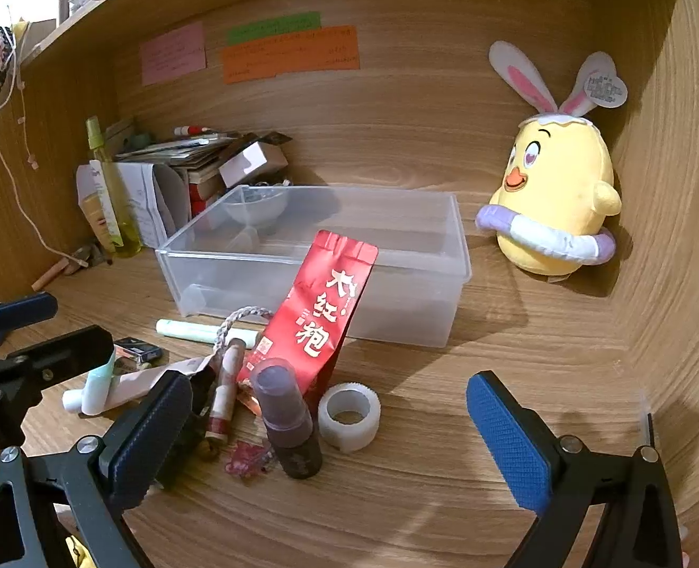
### Camera-to-spot at (178, 380) range in millimetres? Just the number.
93

### Camera-to-spot at (436, 36) range in millimetres? Just the number.
312

### Camera-to-spot at (410, 51) range in millimetres? Just the number.
332

### Camera-to-spot at (319, 390) range in millimetres? Just the number.
199

### Camera-to-spot at (295, 357) range in millimetres? Just the number.
199

### Camera-to-spot at (243, 504) range in millimetres? Just the number.
154

